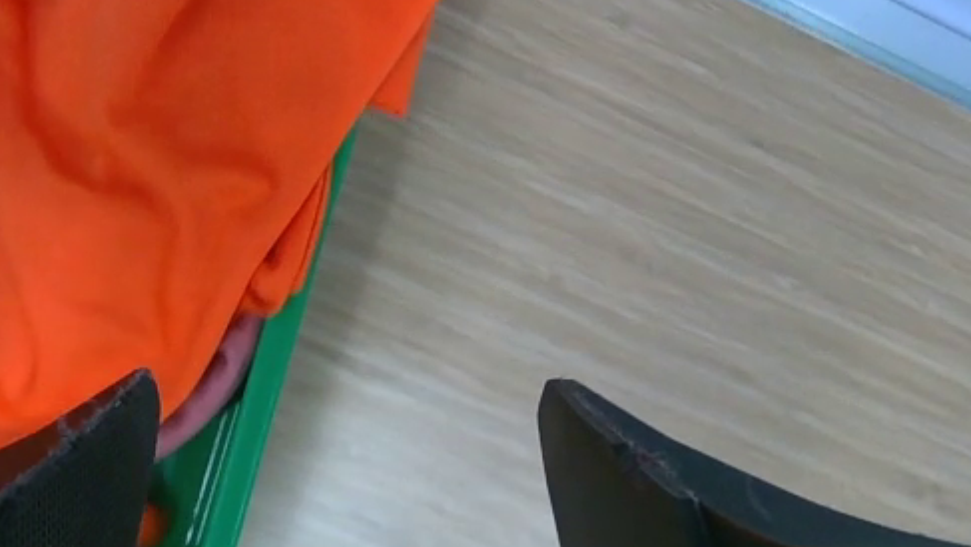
Question: Moving the paler pinkish cloth at pixel x=232, y=360 toward the orange cloth at pixel x=62, y=54: is that a move to the left or to the right in this view?
Answer: left

Question: To head to the orange cloth at pixel x=62, y=54, should the paler pinkish cloth at pixel x=232, y=360 move down or up in the image?
Answer: up

